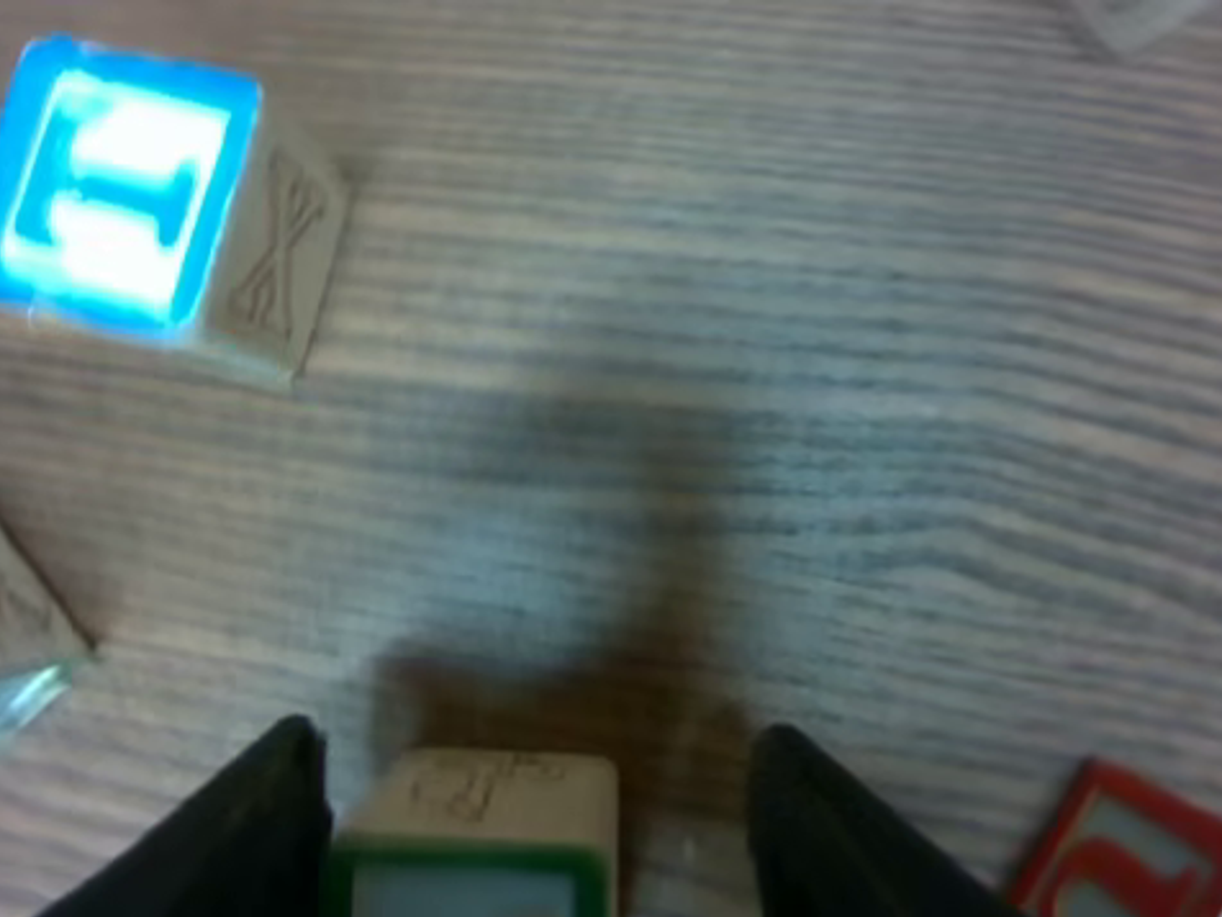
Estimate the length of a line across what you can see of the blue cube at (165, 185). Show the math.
True size ≈ 3.2 cm
Endpoints: (122, 338), (200, 64)
Apparent size = √((200 - 122)² + (338 - 64)²) = 285 px
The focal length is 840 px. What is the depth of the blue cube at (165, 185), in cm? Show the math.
Depth = focal length · true size / apparent size = 840 · 3.2 / 285 = 9.4 cm
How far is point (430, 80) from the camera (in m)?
0.12
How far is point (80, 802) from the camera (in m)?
0.12
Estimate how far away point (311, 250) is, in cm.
11.3
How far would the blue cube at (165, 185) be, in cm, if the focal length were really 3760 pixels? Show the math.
Depth = focal length · true size / apparent size = 3760 · 3.2 / 285 = 42.2 cm
